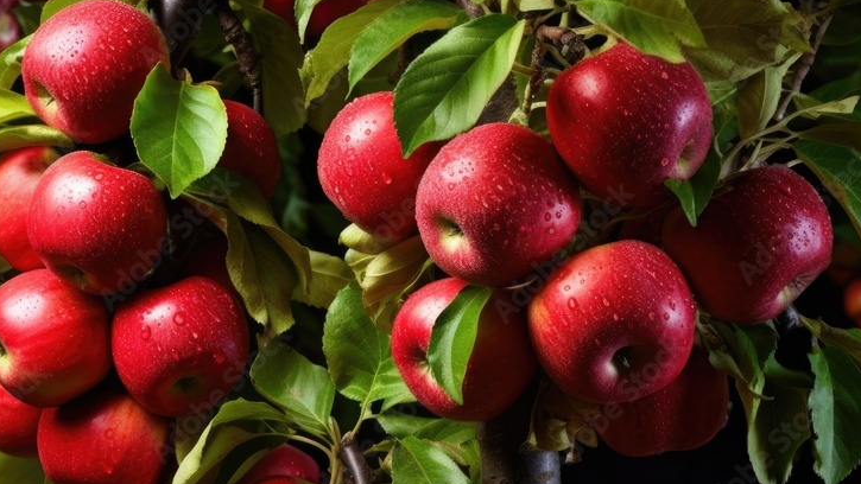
| the ripe red apple located at (753, 244) width estimate | 7.3 centimetres |
| the apple cluster located at (556, 260) distance from lens | 78.6 centimetres |
| max dimension of the apple cluster located at (556, 260) | 22.3 centimetres |
